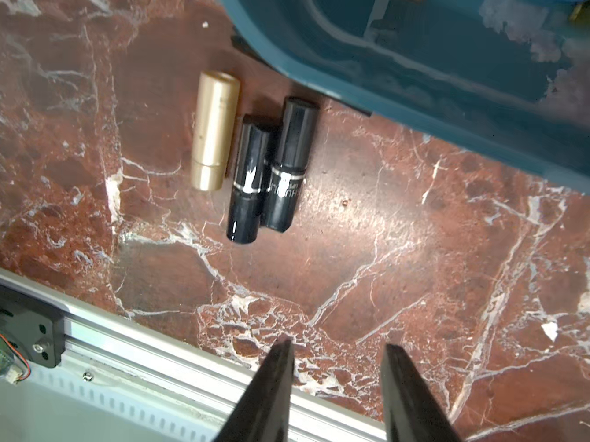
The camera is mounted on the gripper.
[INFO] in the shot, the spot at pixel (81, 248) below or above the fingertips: above
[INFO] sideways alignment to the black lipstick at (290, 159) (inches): left by 1.1
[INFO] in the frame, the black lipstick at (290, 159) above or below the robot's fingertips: above
